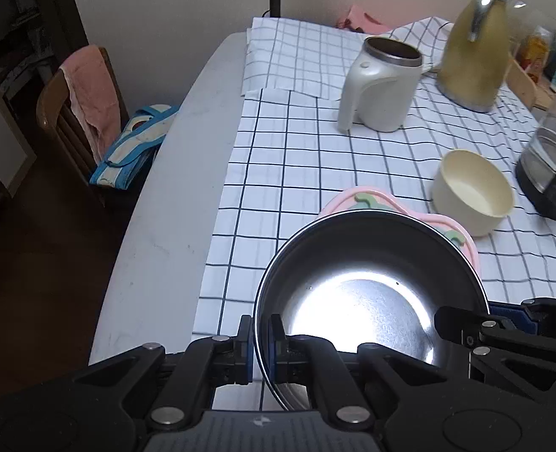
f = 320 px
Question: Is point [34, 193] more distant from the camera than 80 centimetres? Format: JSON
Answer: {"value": true}

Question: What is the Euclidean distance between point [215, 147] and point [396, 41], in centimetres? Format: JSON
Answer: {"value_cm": 31.5}

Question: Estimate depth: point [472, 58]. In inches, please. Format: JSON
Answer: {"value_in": 17.6}

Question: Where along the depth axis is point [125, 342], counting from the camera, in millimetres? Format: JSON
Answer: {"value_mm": 272}

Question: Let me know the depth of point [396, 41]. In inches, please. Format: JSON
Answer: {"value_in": 15.3}

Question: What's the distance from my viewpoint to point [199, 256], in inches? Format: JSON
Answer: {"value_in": 13.0}

